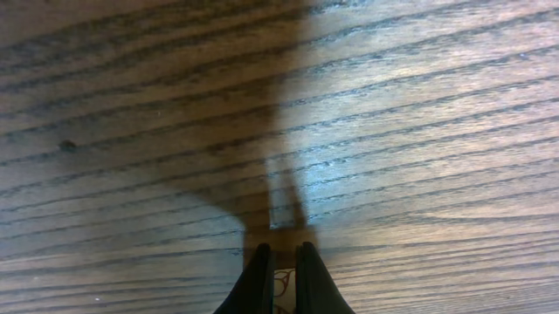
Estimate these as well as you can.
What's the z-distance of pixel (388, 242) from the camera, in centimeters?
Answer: 10.7
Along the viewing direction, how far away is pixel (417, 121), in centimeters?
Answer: 8.0
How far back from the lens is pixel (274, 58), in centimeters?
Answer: 6.7
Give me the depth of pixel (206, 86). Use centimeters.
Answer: 6.9
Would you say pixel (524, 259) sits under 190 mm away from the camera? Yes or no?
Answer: Yes
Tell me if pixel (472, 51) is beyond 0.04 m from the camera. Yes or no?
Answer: Yes
